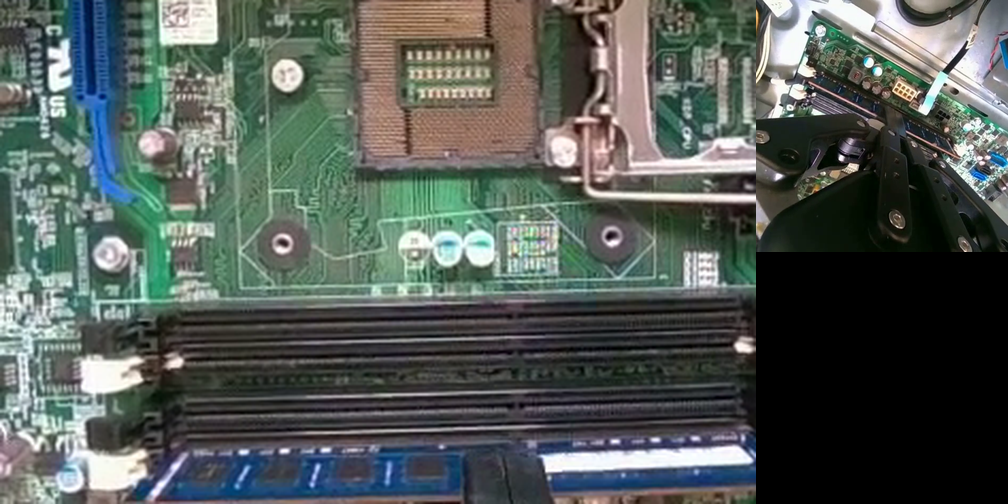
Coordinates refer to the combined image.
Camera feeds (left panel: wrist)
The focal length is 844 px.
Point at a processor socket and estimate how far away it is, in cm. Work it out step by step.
Location: (448, 77)
Opposite edges: (359, 75), (537, 75)
Size in pixels = 537 − 359 = 178 px
True size ≈ 4.0 cm
Distance from the camera = focal length × true size / size in pixels = 844 × 4.0 / 178 = 19.0 cm
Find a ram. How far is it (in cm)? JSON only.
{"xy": [414, 470], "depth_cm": 18.0}
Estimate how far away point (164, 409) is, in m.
0.186
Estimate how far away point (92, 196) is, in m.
0.190
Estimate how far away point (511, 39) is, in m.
0.188
